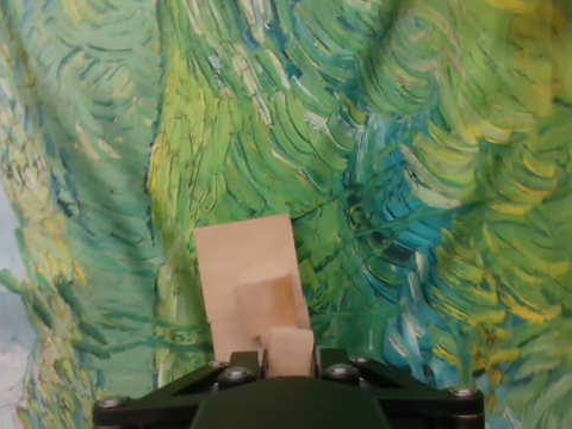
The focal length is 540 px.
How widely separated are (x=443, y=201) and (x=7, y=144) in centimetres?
31.8

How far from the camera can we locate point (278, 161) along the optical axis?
39.4 centimetres

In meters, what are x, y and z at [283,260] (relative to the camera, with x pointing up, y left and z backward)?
(-0.028, 0.002, -0.334)

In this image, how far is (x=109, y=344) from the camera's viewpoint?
1.280ft

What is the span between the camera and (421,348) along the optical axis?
0.388m

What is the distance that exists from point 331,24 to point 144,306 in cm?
24.6

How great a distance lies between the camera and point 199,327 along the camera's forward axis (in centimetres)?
38.7

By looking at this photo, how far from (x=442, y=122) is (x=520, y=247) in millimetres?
107

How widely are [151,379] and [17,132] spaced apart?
0.662ft

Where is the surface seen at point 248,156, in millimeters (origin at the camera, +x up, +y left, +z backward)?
(42, 28, -394)

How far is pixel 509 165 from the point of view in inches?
15.41

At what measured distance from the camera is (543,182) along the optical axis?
0.392 m

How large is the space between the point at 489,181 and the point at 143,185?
0.252 m

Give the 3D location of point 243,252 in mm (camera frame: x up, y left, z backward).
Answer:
(-23, 26, -335)

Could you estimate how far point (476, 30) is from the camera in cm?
39.4

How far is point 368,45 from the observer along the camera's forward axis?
39.1 centimetres

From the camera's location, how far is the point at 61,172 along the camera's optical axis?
1.288ft

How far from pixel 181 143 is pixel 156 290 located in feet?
0.352
